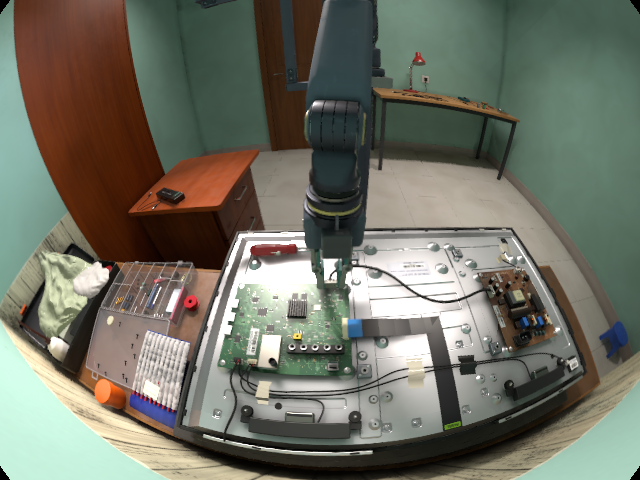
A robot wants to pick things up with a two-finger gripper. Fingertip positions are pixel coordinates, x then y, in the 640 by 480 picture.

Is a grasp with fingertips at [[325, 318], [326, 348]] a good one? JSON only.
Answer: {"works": false, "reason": "finger_hits_object"}

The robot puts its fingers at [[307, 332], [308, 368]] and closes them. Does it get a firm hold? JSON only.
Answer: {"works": true}

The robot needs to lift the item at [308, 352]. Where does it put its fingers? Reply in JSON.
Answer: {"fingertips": [[317, 334], [318, 366]]}

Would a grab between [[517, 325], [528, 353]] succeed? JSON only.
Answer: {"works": true}

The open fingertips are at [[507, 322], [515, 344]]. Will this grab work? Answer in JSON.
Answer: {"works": false, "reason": "finger_hits_object"}

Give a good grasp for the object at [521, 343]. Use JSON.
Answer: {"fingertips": [[517, 329], [524, 350]]}

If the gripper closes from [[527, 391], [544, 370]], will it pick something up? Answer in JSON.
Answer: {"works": false, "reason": "too_narrow"}

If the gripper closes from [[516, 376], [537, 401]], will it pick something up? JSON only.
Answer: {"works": true}

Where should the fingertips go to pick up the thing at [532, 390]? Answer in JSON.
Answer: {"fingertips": [[532, 365], [540, 396]]}

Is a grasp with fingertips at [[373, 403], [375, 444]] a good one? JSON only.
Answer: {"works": false, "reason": "misses"}

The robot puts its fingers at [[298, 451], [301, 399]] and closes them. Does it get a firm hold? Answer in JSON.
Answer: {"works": true}

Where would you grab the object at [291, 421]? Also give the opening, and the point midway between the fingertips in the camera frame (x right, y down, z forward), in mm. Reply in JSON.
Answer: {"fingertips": [[299, 446], [301, 404]], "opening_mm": 56, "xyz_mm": [-24, 226, 225]}

